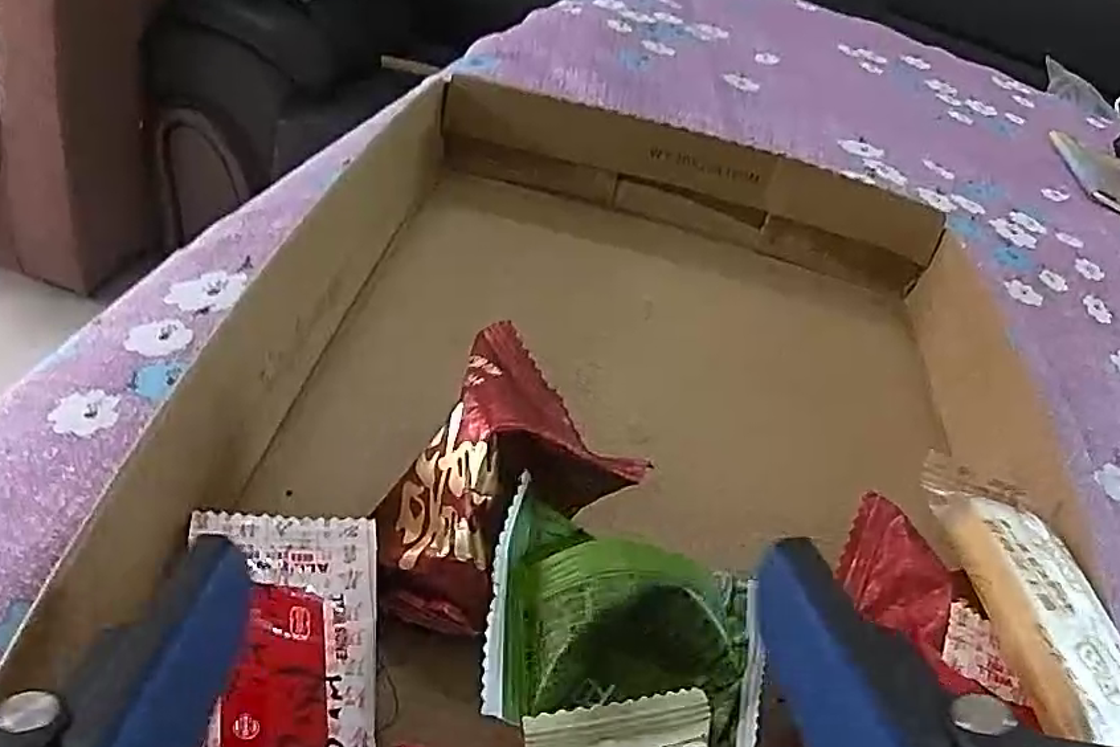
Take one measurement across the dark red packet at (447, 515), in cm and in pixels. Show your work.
Physical size ≈ 5.3 cm
Edges: (380, 582), (563, 403)
Size in the image = sqrt((563 - 380)^2 + (582 - 403)^2) = 256 px
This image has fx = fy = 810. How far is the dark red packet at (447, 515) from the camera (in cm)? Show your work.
Distance = focal length * physical size / size in the image = 810 * 5.3 / 256 = 16.8 cm
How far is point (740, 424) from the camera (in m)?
0.225
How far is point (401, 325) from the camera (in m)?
0.236
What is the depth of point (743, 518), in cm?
19.7
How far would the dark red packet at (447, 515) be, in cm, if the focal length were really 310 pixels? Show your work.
Distance = focal length * physical size / size in the image = 310 * 5.3 / 256 = 6.4 cm
